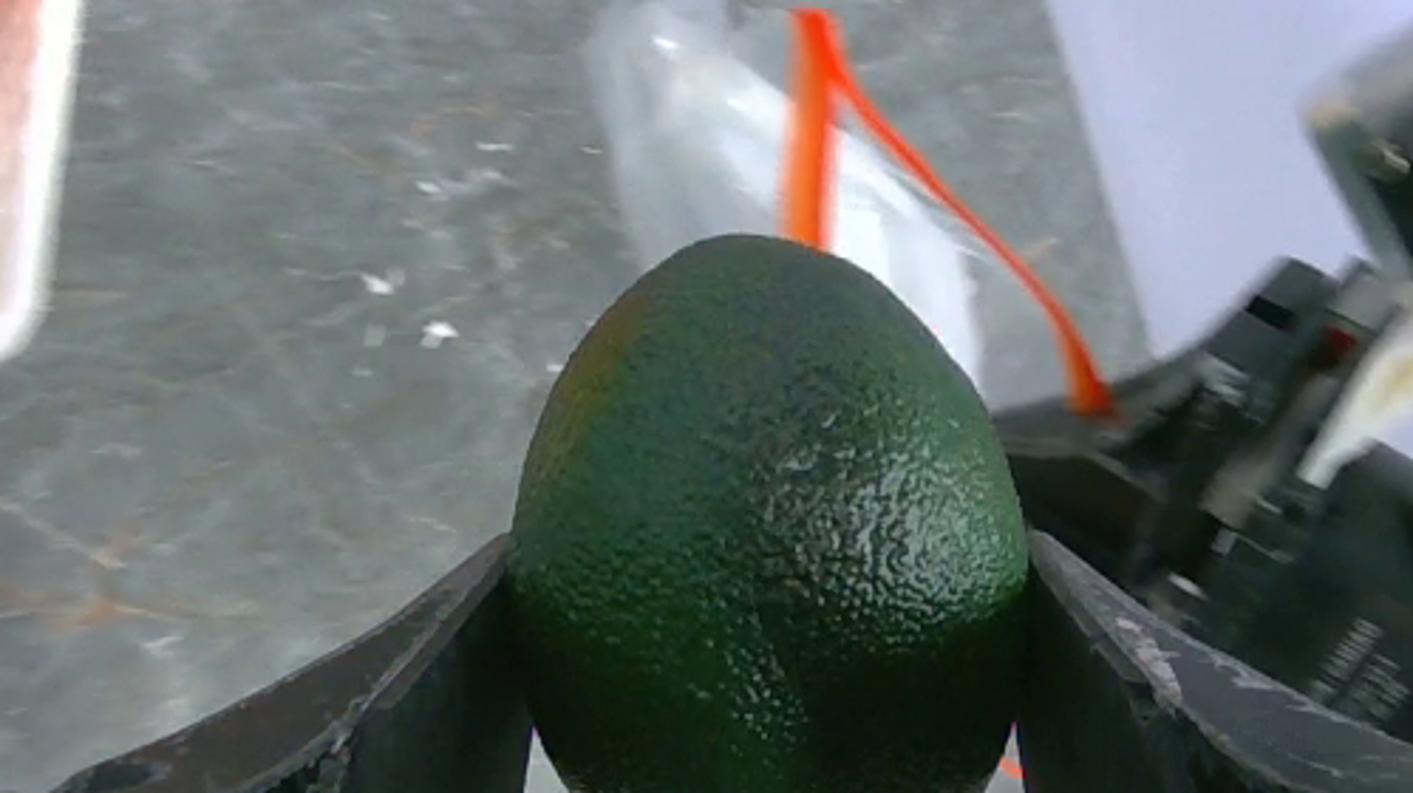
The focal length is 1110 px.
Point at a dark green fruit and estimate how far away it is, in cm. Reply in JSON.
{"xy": [774, 590], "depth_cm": 10.4}
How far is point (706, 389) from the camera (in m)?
0.107
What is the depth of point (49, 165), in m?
0.229
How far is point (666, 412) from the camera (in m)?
0.107
